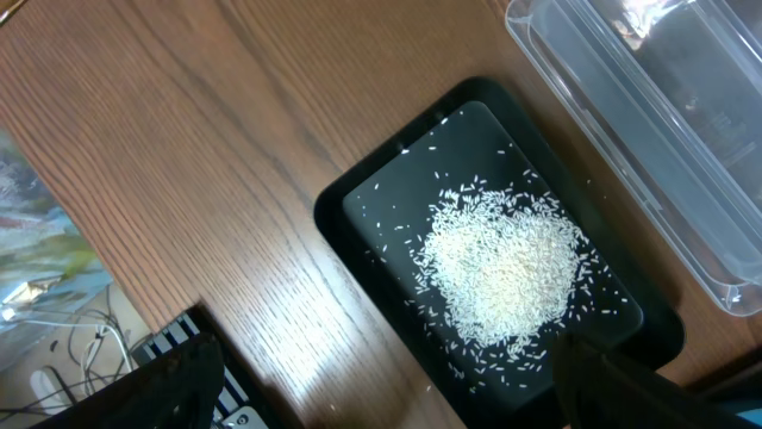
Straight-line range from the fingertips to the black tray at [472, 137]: 279 mm.
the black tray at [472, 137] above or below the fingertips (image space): Above.
